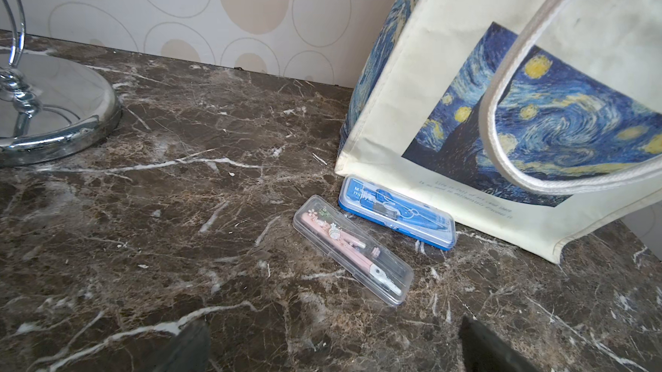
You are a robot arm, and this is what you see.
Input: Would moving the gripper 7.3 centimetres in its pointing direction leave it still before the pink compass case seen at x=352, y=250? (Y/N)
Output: Y
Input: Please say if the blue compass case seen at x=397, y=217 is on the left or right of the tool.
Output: right
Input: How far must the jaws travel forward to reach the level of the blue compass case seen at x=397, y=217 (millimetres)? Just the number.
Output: 204
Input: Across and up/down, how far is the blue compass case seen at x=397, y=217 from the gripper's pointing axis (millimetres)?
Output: right: 79, then down: 79
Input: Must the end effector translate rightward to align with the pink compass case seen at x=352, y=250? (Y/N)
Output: Y
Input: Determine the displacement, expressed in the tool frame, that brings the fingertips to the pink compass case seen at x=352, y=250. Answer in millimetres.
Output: right: 19, then down: 81, then forward: 146
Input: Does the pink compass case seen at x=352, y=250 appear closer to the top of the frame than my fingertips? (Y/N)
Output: Y
